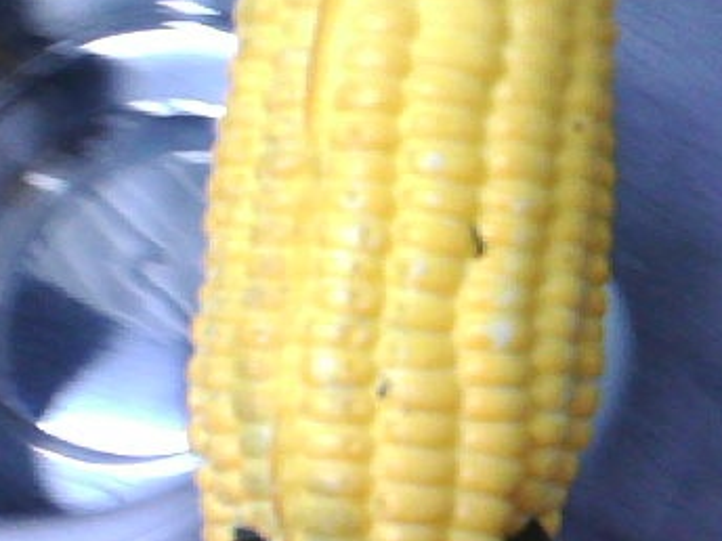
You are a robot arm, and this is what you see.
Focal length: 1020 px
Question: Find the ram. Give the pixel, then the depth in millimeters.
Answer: Not in this picture.

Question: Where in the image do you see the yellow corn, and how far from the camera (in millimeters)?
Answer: x=406, y=258, 96 millimetres

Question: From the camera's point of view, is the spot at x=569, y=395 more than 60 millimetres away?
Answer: Yep.

